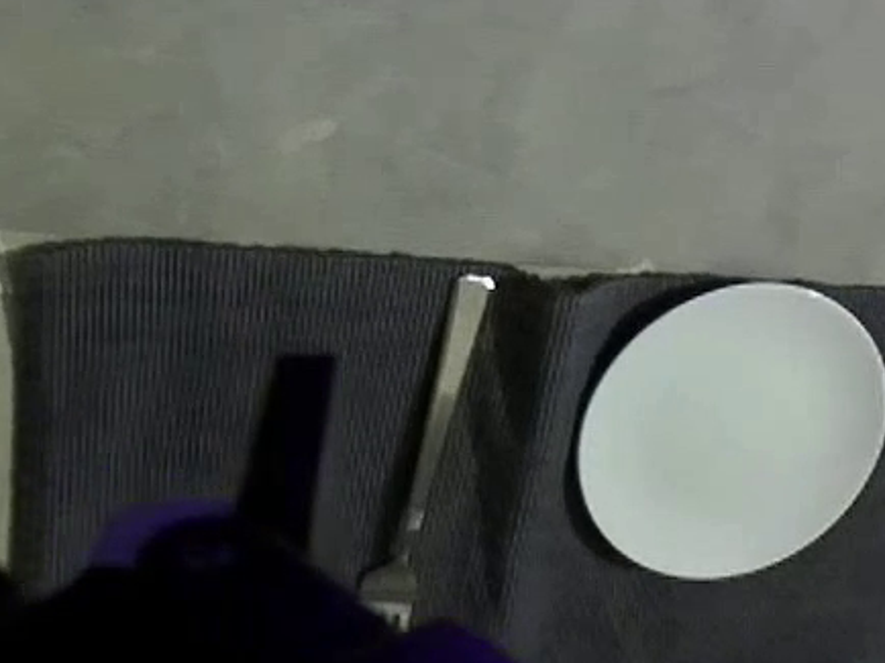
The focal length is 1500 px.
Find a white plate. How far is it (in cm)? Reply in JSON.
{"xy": [739, 400], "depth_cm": 63.7}
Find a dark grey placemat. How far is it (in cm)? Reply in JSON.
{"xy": [160, 325], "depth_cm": 56.5}
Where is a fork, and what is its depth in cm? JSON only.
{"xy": [476, 284], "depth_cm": 59.3}
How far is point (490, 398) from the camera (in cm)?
61.3
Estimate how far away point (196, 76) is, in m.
0.54
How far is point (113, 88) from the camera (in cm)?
53.4
